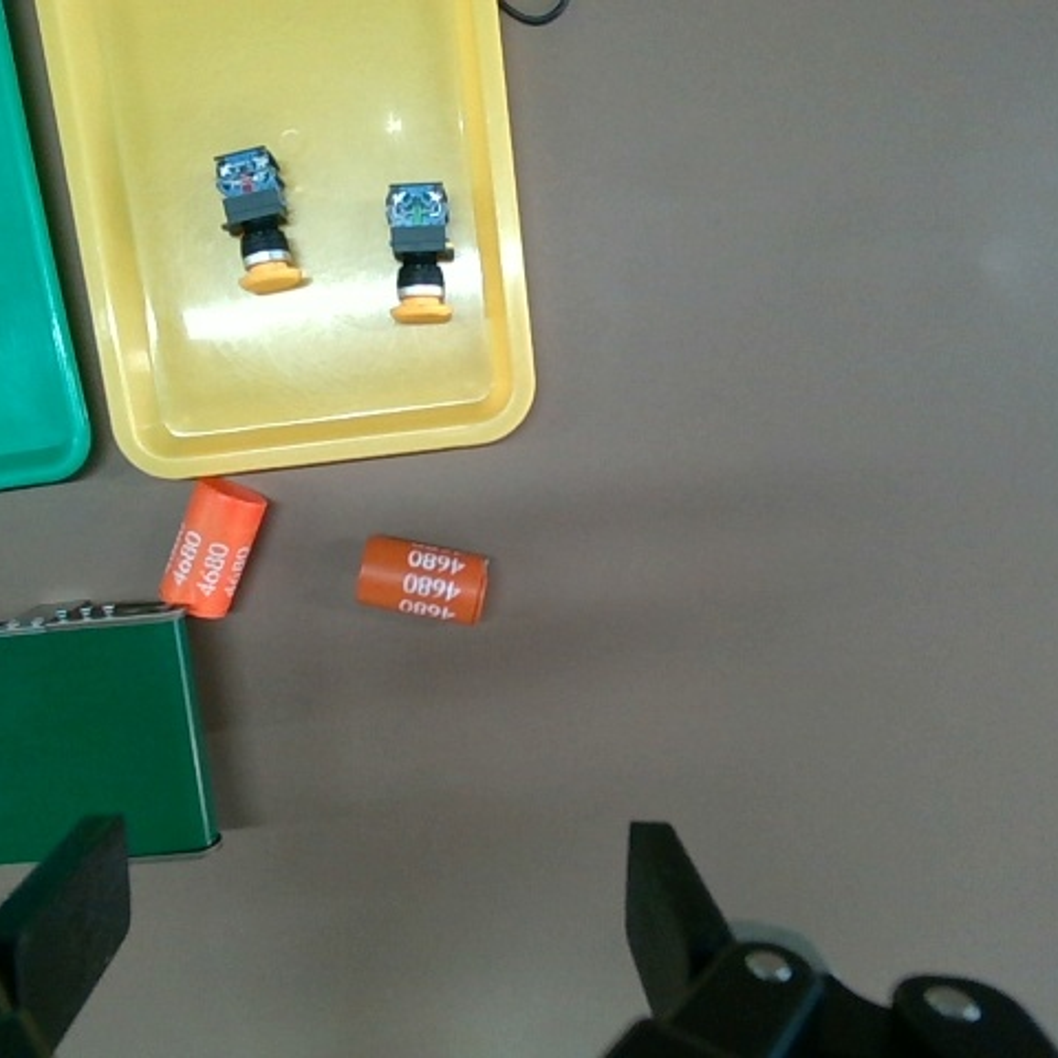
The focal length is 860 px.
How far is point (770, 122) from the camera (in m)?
0.522
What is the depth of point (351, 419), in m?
0.556
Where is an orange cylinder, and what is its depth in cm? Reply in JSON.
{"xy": [415, 578], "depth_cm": 54.0}
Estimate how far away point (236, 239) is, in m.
0.537
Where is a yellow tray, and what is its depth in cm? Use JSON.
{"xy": [371, 93], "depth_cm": 52.1}
